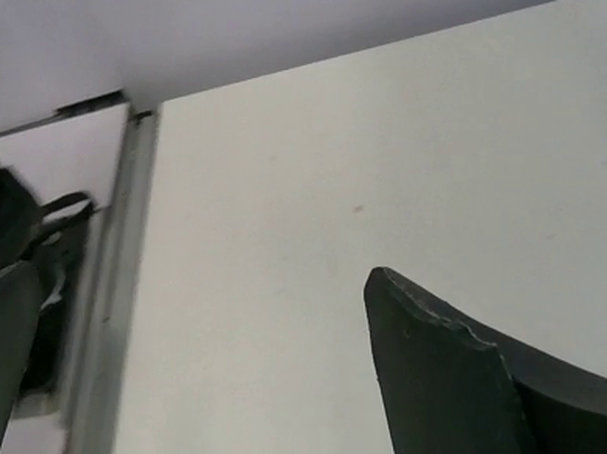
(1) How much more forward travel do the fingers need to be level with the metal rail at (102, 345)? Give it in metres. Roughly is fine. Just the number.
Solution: 0.16
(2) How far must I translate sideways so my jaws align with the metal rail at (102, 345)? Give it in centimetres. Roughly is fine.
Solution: left: 10
